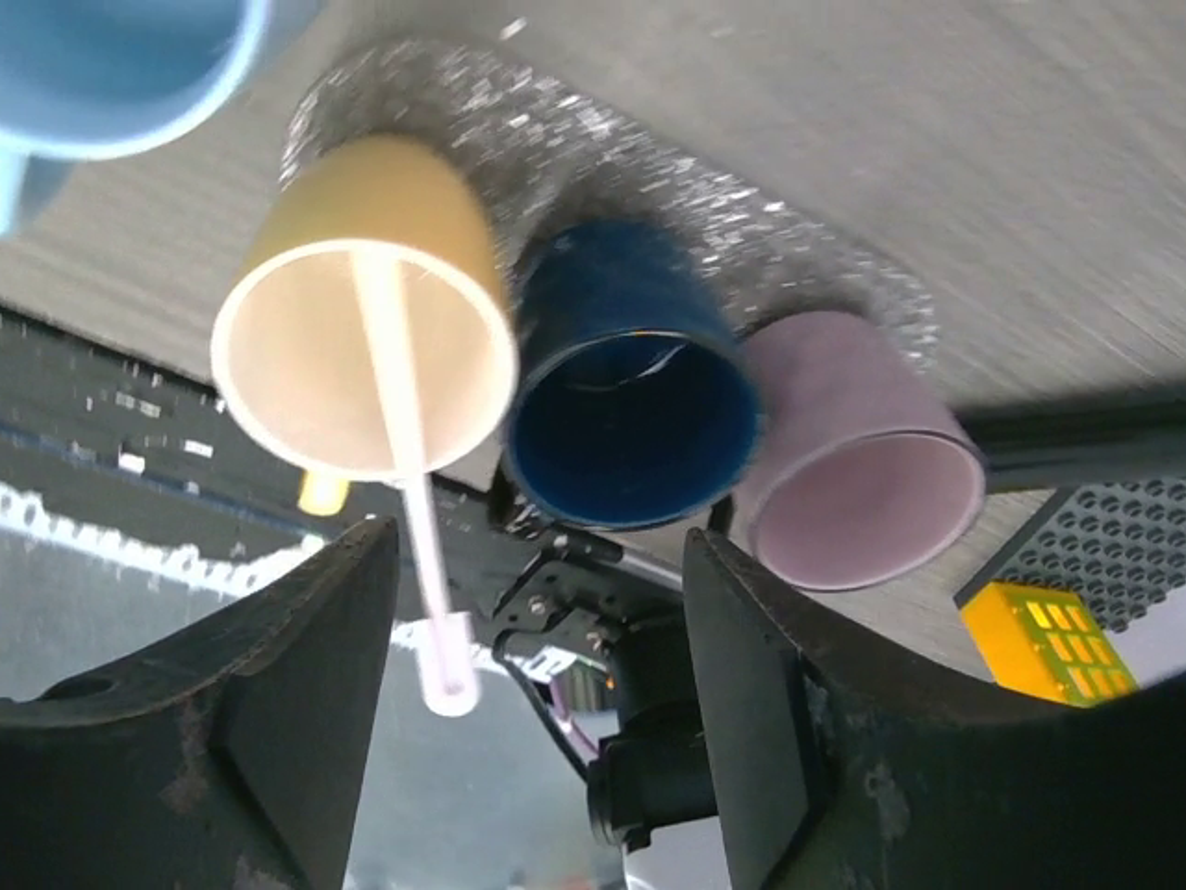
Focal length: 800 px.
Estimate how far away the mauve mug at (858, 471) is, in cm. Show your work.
True size ≈ 11.0 cm
Endpoints: (858, 317), (858, 586)
Size in the image = 586 − 317 = 269 px
Distance = focal length × true size ÷ size in the image = 800 × 11.0 ÷ 269 = 32.7 cm
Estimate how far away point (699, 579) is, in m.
0.131
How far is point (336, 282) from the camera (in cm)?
24.9
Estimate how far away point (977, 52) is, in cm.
27.8
